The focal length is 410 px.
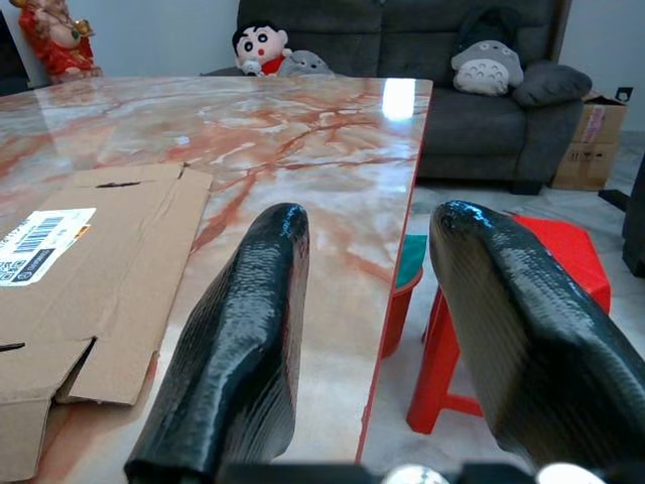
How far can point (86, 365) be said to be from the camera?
0.626 feet

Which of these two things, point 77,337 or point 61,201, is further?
point 61,201

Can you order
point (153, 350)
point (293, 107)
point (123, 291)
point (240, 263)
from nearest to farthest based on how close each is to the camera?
point (240, 263) → point (153, 350) → point (123, 291) → point (293, 107)

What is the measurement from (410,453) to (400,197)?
0.686 m

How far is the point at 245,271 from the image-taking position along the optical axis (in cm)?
6.4

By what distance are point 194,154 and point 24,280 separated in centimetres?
23.3

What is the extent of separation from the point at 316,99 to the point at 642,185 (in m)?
1.056

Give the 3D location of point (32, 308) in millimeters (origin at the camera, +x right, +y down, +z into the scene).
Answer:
(-162, 41, 227)

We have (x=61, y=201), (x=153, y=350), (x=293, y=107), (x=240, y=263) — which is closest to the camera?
(x=240, y=263)

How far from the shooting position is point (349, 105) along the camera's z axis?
0.619 m

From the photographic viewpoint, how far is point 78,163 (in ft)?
1.432

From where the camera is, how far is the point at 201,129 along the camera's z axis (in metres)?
0.530

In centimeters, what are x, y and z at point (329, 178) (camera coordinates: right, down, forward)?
(0.6, -5.2, 37.6)

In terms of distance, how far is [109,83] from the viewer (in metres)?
0.882

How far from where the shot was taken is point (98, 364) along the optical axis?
0.625 feet

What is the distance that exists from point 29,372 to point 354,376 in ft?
0.492

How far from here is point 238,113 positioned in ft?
1.962

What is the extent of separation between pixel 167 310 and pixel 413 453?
0.768 metres

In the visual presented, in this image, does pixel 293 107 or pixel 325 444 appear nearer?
pixel 325 444

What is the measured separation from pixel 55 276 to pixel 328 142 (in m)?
0.304

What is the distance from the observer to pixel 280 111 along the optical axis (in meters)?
0.601

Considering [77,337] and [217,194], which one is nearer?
[77,337]

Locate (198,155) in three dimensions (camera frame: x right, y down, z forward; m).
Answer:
(-0.135, -0.087, 0.443)
